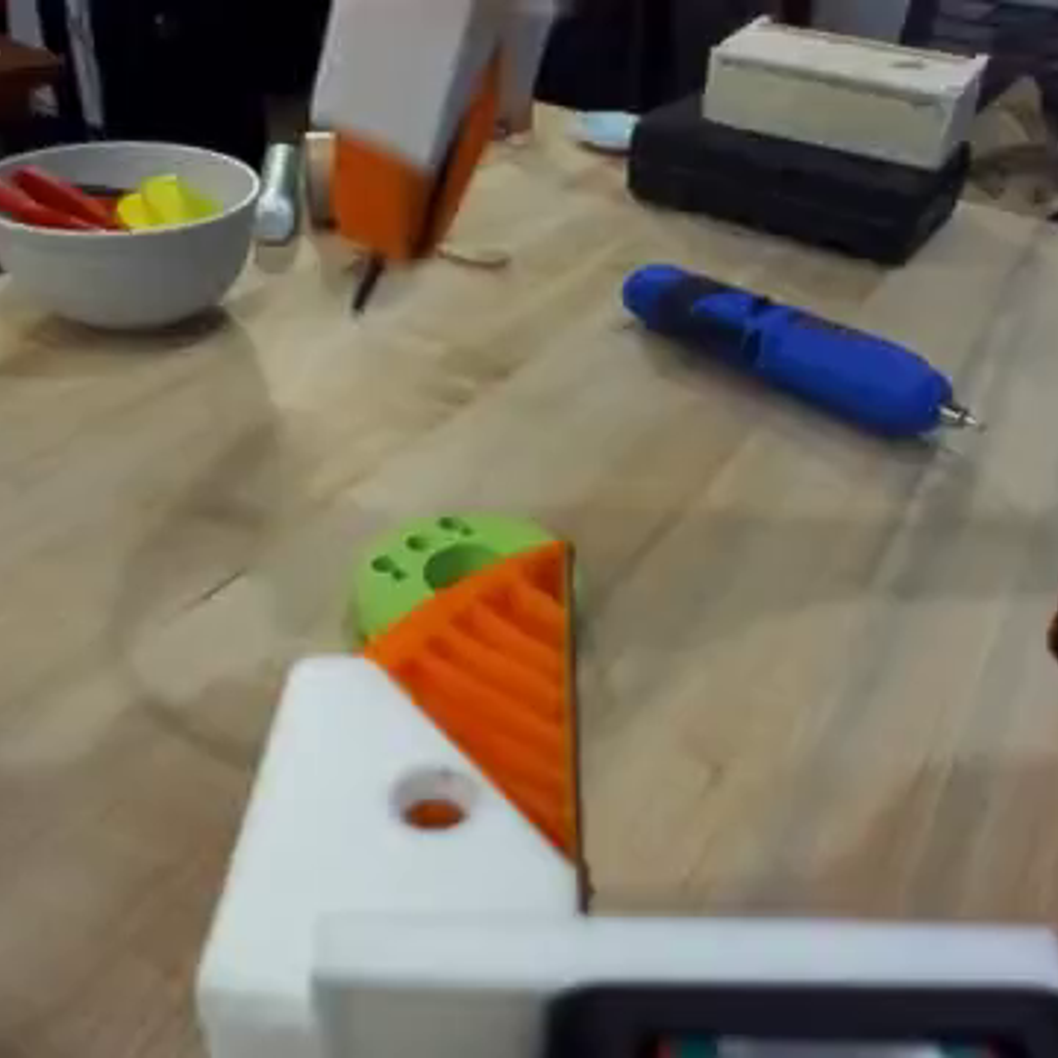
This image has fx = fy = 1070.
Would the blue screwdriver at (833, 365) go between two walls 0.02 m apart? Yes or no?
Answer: No
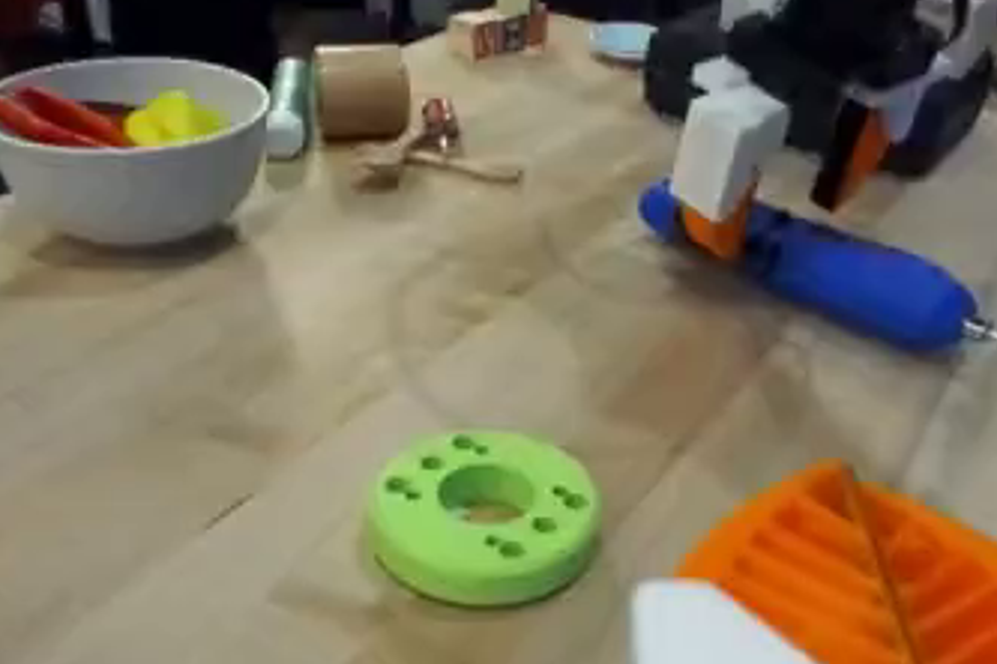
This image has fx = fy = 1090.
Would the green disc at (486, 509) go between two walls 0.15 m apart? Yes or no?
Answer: Yes
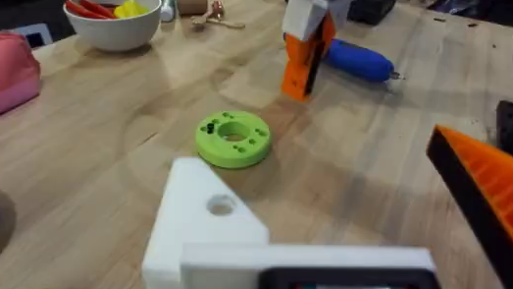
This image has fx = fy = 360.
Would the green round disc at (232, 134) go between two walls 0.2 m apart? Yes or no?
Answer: Yes
